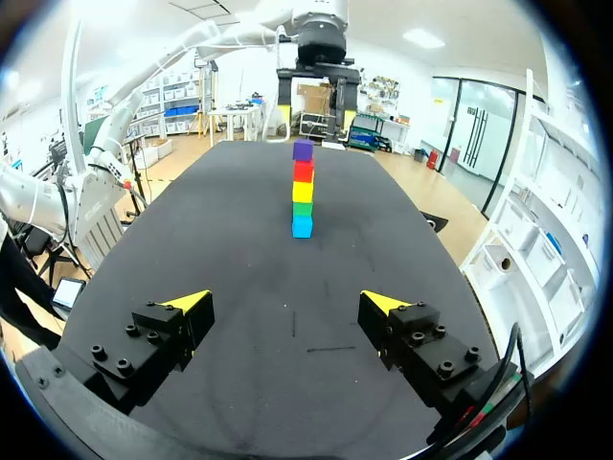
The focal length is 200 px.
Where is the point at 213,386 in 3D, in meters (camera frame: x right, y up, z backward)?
(-0.083, -0.167, -0.144)

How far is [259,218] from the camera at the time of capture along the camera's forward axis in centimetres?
38.2

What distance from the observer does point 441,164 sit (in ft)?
10.868

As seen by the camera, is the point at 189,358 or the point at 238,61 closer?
the point at 189,358

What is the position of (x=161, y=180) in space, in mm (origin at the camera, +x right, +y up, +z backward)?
(-1750, 566, -2224)

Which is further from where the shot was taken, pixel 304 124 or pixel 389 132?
pixel 389 132

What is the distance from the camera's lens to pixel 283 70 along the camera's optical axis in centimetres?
25.2

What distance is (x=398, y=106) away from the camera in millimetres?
3464

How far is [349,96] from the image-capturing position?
26.9cm

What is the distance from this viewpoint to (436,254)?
0.328 m

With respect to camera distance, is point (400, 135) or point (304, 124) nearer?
point (304, 124)

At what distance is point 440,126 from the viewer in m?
3.201

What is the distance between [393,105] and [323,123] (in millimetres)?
1737

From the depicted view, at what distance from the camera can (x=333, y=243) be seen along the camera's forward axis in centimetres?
33.9

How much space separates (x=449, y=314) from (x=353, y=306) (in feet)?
0.544

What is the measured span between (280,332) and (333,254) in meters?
0.156

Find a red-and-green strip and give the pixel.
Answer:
(477, 420)

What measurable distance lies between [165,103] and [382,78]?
16.776ft
